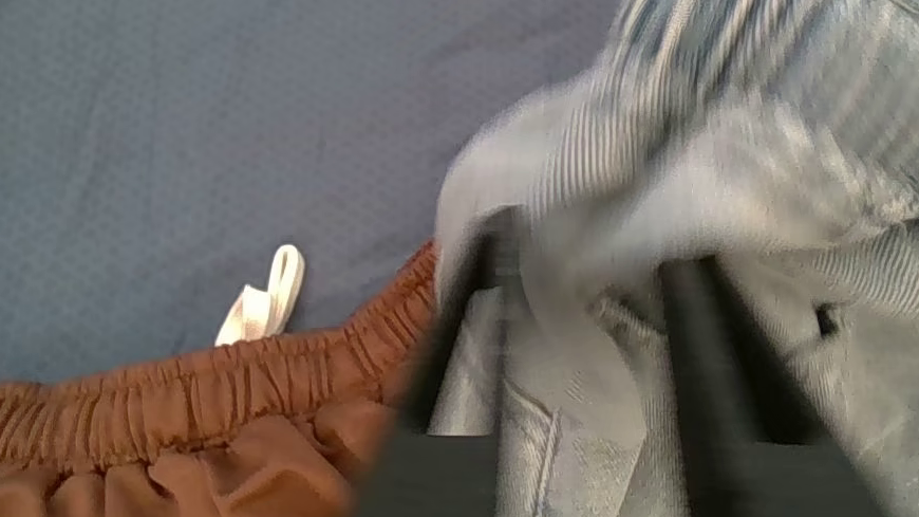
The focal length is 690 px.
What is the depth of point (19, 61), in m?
0.42
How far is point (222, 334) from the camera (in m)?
0.32
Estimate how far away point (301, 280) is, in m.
0.36
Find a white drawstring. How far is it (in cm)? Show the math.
Pixel: (265, 301)
Opposite edges: (242, 287), (289, 316)
Size in pixels = sqrt((289 - 242)^2 + (316 - 287)^2) = 55 px
Real size: about 2.6 cm
Distance = focal length * real size / size in pixels = 690 * 2.6 / 55 = 32.6 cm
